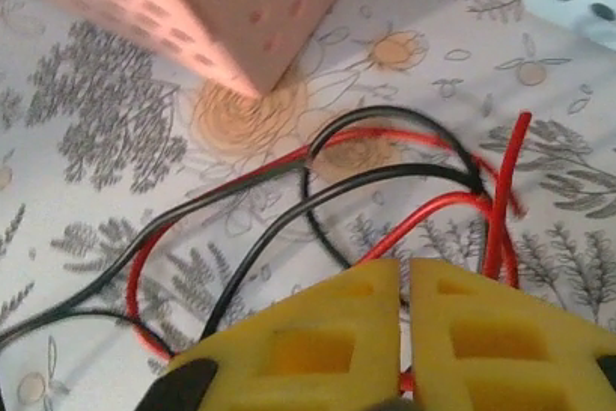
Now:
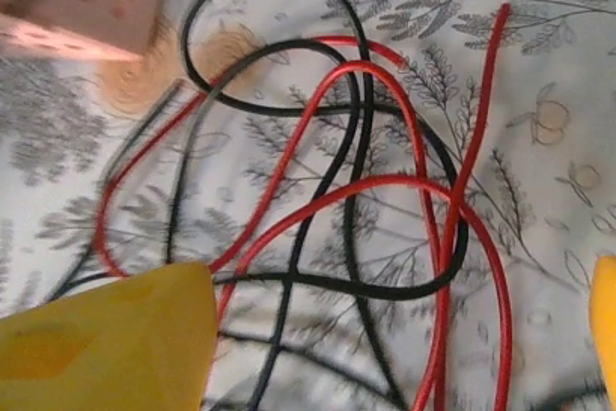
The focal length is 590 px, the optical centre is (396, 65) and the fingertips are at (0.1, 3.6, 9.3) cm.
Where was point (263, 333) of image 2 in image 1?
out of view
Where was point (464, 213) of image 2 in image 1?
out of view
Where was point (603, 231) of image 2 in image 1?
out of view
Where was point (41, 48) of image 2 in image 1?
[161, 44]
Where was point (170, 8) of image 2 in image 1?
[308, 61]
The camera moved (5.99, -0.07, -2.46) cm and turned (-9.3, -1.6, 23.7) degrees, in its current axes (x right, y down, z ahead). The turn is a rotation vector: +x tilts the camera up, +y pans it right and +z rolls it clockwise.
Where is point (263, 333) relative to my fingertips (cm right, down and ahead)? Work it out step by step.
In image 1: out of view, so can't triangulate
Estimated depth ≈ 18.7 cm
Right of the camera = (x - centre x) · depth / focal length = (263 - 396) · 18.7 / 590 = -4.2 cm
Down from the camera = (y - centre y) · depth / focal length = (333 - 65) · 18.7 / 590 = 8.5 cm
From the fingertips = (right, down, depth) - fingertips = (-4.2, 8.5, 18.7) - (0.1, 3.6, 9.3) = (-4.3, 4.9, 9.4) cm
Would the fingertips close on that exact spot? no
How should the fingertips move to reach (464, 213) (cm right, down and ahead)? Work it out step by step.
In image 1: out of view, so can't triangulate
Estimated depth ≈ 17.1 cm
Right of the camera = (x - centre x) · depth / focal length = (464 - 396) · 17.1 / 590 = 2.0 cm
Down from the camera = (y - centre y) · depth / focal length = (213 - 65) · 17.1 / 590 = 4.3 cm
From the fingertips = (right, down, depth) - fingertips = (2.0, 4.3, 17.1) - (0.1, 3.6, 9.3) = (1.9, 0.7, 7.8) cm
Would the fingertips close on that exact spot? no
